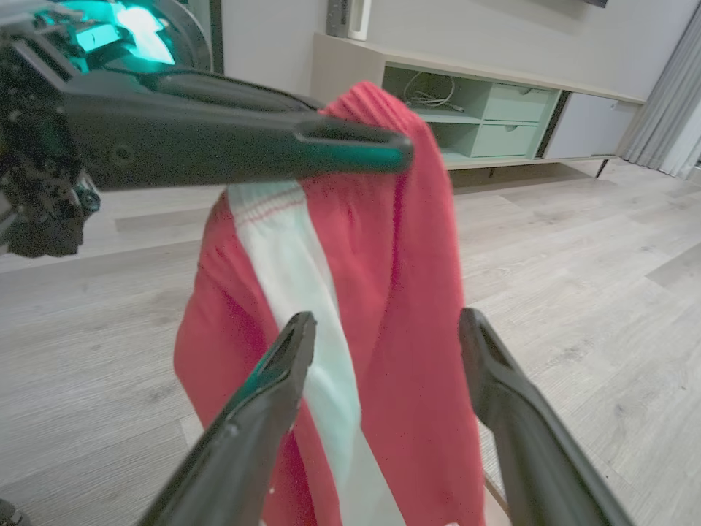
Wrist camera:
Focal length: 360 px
What depth does the camera see the surface at column 469, row 195 at? Give it in meters. Digits only.
1.726

depth of the surface at column 630, row 91
Give it in meters. Digits only.
2.761

Tell me the distance from the viewpoint to the surface at column 106, row 372. Give it in meters. Digits only.
0.710

What's the depth to the surface at column 120, row 337? Give it in meters. Digits only.
0.780

Which of the surface at column 603, row 425 and the surface at column 638, row 275 is the camera farther from?
surface at column 638, row 275

